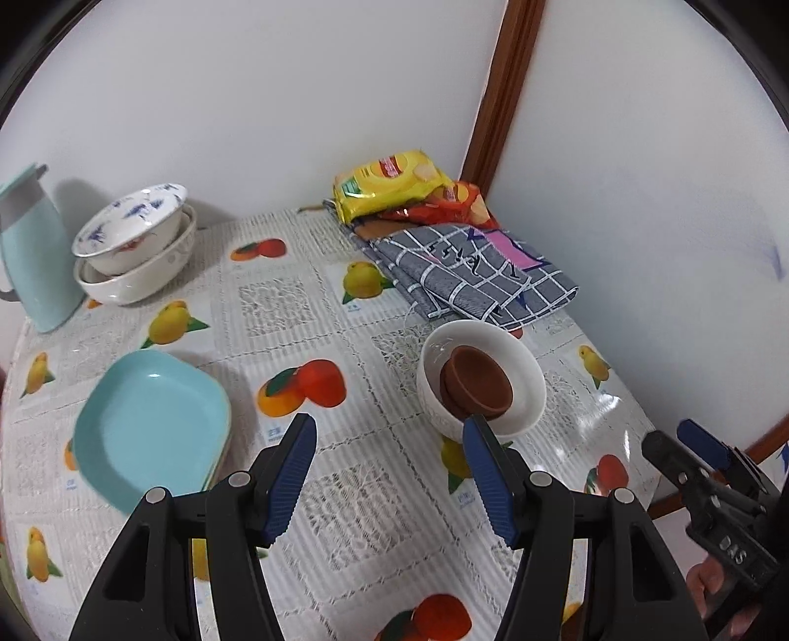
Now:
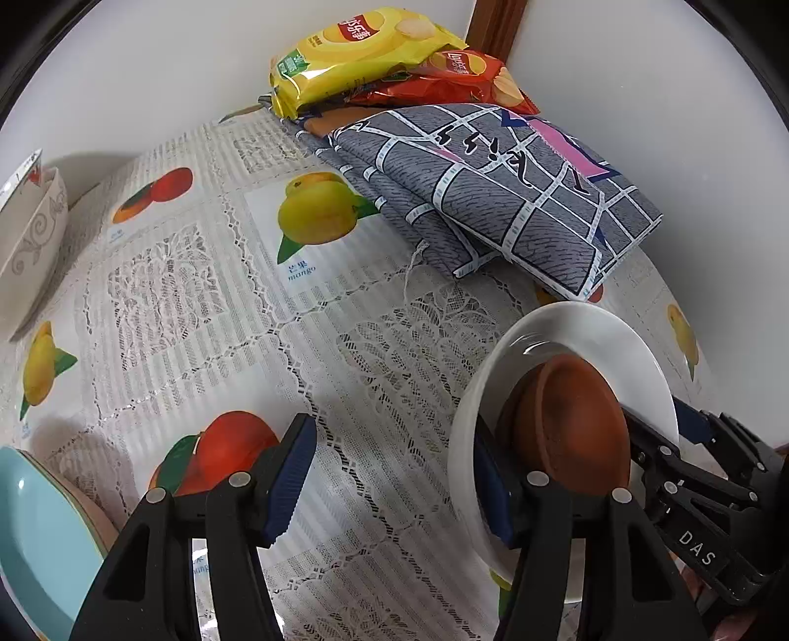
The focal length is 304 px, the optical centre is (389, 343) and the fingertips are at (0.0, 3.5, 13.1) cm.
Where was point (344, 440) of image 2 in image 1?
[371, 377]
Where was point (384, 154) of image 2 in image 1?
[400, 257]
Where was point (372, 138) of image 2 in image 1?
[394, 248]
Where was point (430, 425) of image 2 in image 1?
[411, 379]
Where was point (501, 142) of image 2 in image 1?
[465, 250]
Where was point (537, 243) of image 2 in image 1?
[464, 299]
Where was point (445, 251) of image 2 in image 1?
[424, 305]
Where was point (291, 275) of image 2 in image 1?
[349, 310]
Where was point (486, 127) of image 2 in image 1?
[457, 241]
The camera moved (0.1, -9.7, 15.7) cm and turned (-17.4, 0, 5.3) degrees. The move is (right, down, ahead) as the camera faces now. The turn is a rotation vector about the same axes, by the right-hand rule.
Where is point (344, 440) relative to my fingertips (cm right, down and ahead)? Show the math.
In image 1: (371, 377)
Lens distortion: small
With the camera's turn undone = (371, 377) rotated by (17.4, 0, -5.3) degrees = (370, 285)
Parallax in y = 285 - 440 = -155 px
Pixels from centre = 285 - 343 = -58 px
Depth = (focal length * move down - pixels from centre * move ahead) / parallax = (304 * (-9.7) - (-58) * 15.7) / (-155) = (-2948.8 - (-910.6)) / (-155) = -2038.2 / (-155) = 13.1 cm
Right of the camera: about -2.0 cm
Down from the camera: about 4.4 cm
Offset = (right, down, depth) - fingertips = (-2.0, 4.4, 13.1) - (0.0, 3.5, 13.1) = (-2.0, 0.9, 0.0) cm
Between the fingers? yes
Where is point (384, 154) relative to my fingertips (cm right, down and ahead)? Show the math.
In image 1: (400, 257)
Lens distortion: too large to triangulate
Depth: about 14.8 cm
Right of the camera: about -0.3 cm
Down from the camera: about -10.7 cm
Offset = (right, down, depth) - fingertips = (-0.3, -10.7, 14.8) - (0.0, 3.5, 13.1) = (-0.3, -14.2, 1.7) cm
Between the fingers? no
